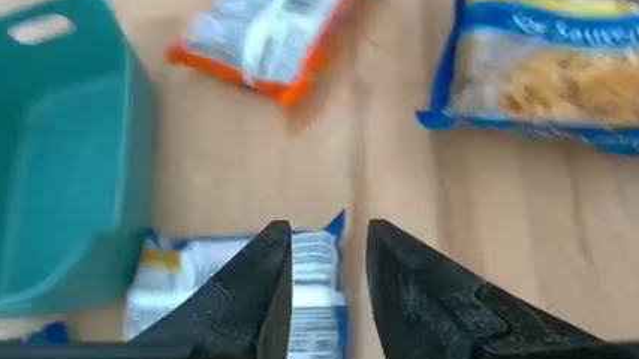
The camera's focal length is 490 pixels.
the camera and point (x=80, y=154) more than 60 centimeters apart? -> nope
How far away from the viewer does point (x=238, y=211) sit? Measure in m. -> 0.305 meters
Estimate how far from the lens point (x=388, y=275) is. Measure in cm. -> 9.1 centimeters
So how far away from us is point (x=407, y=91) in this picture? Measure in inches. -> 12.3 inches
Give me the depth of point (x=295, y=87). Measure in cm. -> 30.5 centimeters
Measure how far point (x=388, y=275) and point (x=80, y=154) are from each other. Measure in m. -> 0.328 meters
